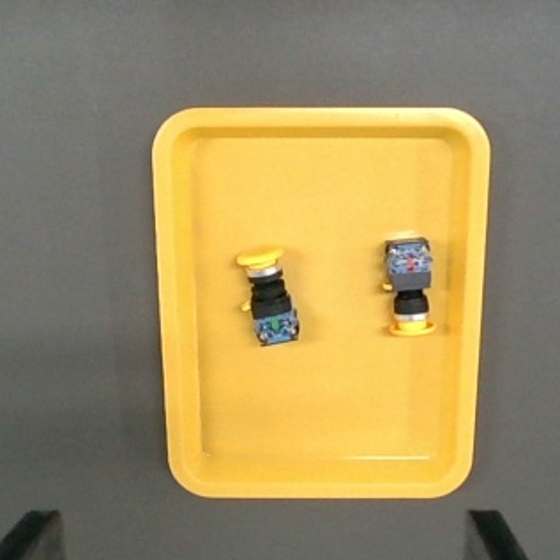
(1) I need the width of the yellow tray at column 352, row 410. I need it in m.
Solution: 0.264 m
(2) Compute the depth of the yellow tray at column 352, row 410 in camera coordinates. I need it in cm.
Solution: 61.1 cm
